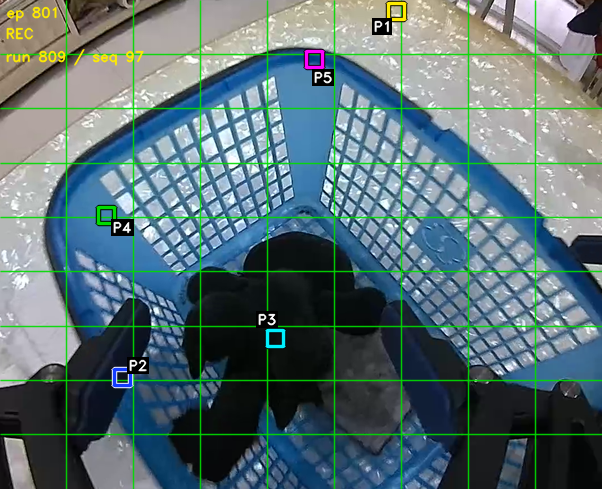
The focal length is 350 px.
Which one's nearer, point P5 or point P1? Point P5
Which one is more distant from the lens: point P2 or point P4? Point P4
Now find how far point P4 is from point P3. 11 cm
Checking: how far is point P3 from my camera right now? 13 cm
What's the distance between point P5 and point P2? 18 cm
